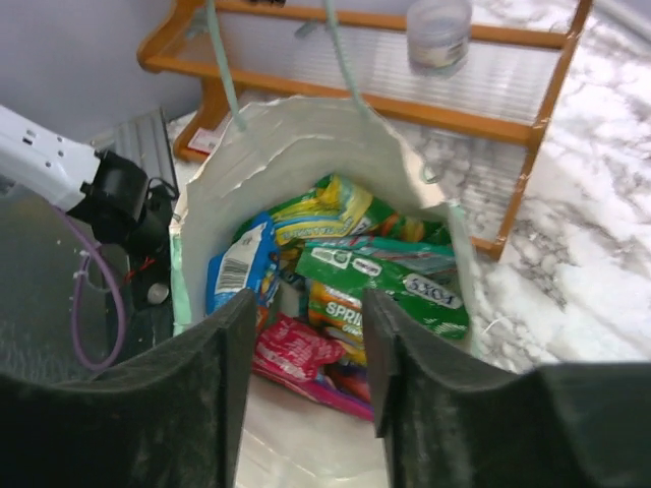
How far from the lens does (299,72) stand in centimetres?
45.7

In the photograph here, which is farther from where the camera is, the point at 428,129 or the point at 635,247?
the point at 428,129

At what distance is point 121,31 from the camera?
590 millimetres

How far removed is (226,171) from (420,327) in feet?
0.619

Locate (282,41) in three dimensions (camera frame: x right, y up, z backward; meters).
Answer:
(-0.056, 0.252, -0.490)

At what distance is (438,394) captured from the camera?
0.188 ft

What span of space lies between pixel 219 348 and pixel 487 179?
1.594 feet

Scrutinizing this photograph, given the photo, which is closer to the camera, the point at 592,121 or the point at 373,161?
the point at 373,161

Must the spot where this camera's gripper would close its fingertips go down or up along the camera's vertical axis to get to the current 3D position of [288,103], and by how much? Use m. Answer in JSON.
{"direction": "up", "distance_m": 0.101}

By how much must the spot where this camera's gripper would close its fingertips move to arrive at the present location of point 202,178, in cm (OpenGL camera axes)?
(-6.9, 5.9, -9.3)

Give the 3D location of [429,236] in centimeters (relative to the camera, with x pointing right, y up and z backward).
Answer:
(8.6, 0.8, -33.7)

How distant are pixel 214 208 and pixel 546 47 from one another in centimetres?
33.5

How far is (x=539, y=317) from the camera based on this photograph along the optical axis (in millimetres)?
416

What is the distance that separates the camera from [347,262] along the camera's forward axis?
29.9 centimetres

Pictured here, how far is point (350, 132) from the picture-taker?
248 mm

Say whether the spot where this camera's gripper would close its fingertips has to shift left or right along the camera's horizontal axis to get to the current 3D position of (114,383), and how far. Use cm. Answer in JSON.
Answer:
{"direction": "left", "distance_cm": 2.8}

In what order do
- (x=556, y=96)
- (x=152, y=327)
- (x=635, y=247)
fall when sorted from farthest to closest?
(x=152, y=327)
(x=635, y=247)
(x=556, y=96)

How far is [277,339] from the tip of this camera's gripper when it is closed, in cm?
16.0

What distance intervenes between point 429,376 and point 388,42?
0.442m

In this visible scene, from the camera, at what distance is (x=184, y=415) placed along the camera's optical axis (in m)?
0.072

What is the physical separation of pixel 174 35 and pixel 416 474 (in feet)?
1.957

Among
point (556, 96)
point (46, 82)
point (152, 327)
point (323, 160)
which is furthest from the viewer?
point (46, 82)

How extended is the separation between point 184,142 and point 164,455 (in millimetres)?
611

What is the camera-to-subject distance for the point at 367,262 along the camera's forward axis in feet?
0.979

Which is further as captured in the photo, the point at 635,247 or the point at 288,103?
the point at 635,247

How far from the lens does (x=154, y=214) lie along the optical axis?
0.573 metres

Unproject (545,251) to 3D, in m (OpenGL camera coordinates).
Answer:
(0.247, -0.006, -0.450)
